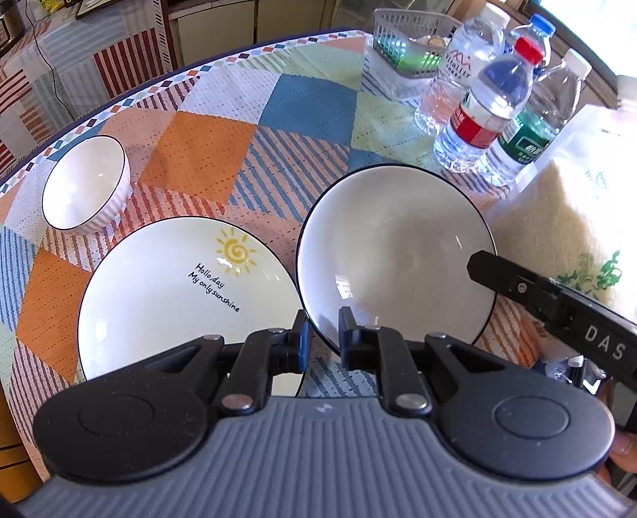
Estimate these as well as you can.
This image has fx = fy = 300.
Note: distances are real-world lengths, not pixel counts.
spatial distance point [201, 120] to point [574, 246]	43.8 centimetres
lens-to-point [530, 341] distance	28.2 centimetres
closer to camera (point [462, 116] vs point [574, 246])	point [574, 246]
